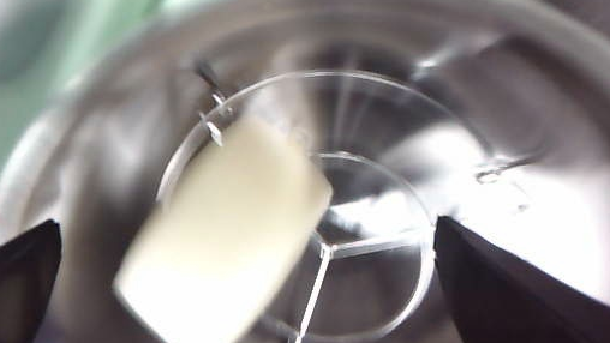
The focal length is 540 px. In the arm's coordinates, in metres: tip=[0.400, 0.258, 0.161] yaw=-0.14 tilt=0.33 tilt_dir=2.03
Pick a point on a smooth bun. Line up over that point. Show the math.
Smooth bun: at (227, 241)
Going straight down, the gripper lands at: (258, 221)
Error right in the picture ~ -0.007 m
Error up in the picture ~ -0.005 m
Picture right, in the arm's axes = (cos(yaw), sin(yaw)) = (cos(-0.14), sin(-0.14)) = (0.990, -0.140)
Picture up, in the arm's axes = (-sin(yaw), cos(yaw)) = (0.140, 0.990)
Move = error right * picture right + error up * picture up = -0.007 * (0.990, -0.140) + (-0.005) * (0.140, 0.990) = (-0.008, -0.004) m
New position = tip + move = (0.400, 0.258) + (-0.008, -0.004) = (0.392, 0.254) m
Length of the move = sqrt((-0.008)**2 + (-0.004)**2) = 0.009 m
Already lined up (within 0.02 m)? 0.009 < 0.02, so yes
